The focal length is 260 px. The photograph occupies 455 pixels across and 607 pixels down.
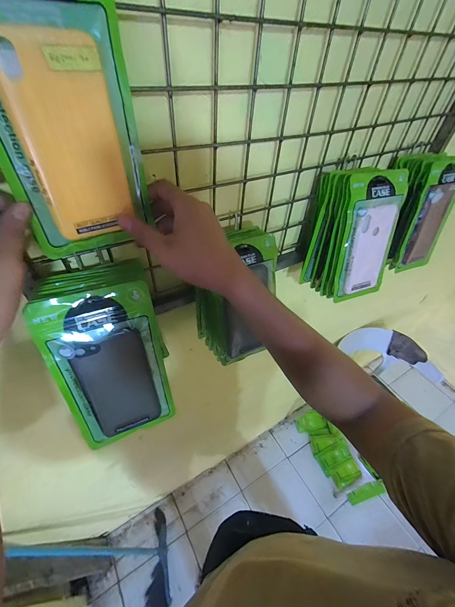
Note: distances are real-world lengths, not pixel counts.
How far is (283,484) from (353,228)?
1409 mm

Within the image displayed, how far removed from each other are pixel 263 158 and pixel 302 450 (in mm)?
1503

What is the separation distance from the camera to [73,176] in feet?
0.76

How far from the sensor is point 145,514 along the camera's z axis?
4.082 feet

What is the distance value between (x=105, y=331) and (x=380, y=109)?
20.25 inches

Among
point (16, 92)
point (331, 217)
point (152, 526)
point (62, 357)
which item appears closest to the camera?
point (16, 92)

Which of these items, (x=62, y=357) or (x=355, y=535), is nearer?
(x=62, y=357)

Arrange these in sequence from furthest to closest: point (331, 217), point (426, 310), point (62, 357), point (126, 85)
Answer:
1. point (426, 310)
2. point (331, 217)
3. point (62, 357)
4. point (126, 85)

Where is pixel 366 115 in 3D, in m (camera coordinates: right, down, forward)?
(0.219, -0.295, 0.415)

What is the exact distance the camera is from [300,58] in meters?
0.33

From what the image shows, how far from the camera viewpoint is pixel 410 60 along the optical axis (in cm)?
38.3

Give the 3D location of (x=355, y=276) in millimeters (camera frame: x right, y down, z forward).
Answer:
(222, -46, 455)

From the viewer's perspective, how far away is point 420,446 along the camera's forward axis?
255mm

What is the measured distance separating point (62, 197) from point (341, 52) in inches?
15.06

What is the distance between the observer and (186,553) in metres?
1.13

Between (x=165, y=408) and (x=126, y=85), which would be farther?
(x=165, y=408)

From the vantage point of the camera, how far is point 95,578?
40.83 inches

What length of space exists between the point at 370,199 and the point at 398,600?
0.43 metres

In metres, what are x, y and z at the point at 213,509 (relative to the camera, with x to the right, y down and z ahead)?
(-0.068, 0.981, 1.254)

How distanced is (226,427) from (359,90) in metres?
1.21

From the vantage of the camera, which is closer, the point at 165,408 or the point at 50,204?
the point at 50,204

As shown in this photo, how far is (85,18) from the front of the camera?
18.8 cm

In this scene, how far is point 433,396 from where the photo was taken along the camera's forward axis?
1761 millimetres
